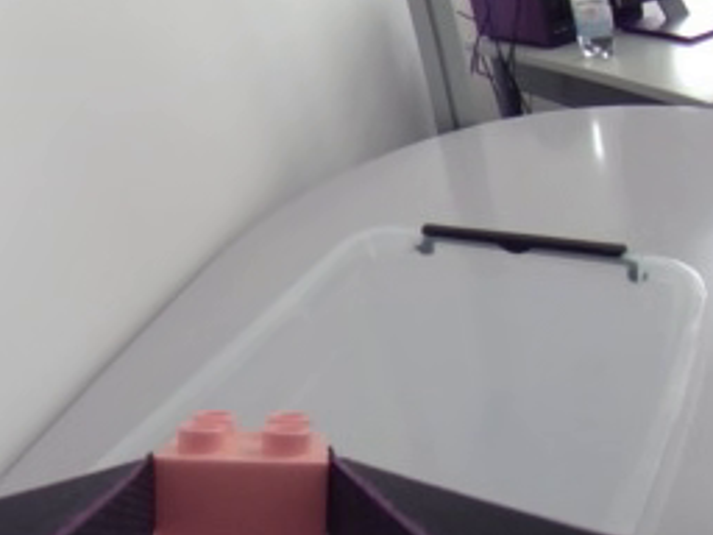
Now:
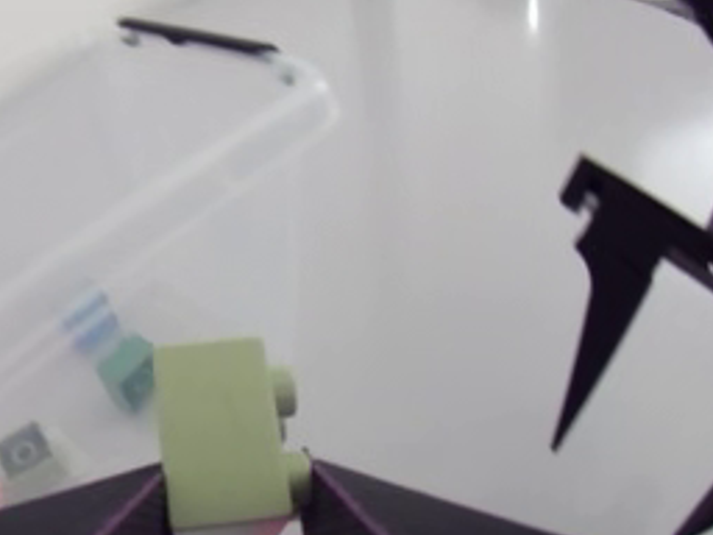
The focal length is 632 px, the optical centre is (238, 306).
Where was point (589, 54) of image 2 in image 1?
[703, 176]
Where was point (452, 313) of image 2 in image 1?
out of view
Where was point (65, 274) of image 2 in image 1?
[637, 518]
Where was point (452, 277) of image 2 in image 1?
[704, 423]
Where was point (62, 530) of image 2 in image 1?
on the gripper
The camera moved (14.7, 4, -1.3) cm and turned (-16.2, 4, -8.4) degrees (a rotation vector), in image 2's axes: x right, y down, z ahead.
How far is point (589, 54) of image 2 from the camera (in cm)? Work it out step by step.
Same point in image 1: (703, 176)
Lens distortion: too large to triangulate
Estimated depth ~ 57.5 cm
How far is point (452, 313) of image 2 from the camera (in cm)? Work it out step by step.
Same point in image 1: out of view, so can't triangulate
Estimated depth ~ 36.7 cm
